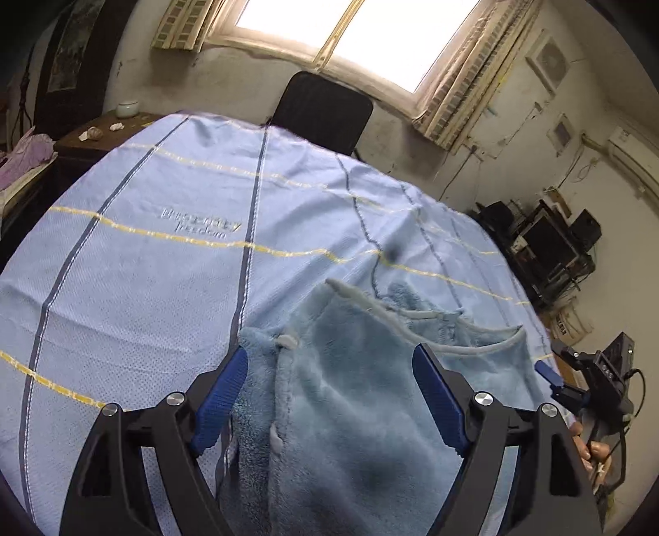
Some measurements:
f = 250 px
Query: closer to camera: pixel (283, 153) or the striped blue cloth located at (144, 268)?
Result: the striped blue cloth located at (144, 268)
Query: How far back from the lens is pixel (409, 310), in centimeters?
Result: 21.2 centimeters
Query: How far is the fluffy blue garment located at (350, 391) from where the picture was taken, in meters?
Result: 0.147 meters
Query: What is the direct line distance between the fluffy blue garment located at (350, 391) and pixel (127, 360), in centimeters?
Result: 14.8 centimeters
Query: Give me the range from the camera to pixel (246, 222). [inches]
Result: 10.0 inches
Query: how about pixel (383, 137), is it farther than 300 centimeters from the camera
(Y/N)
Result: N
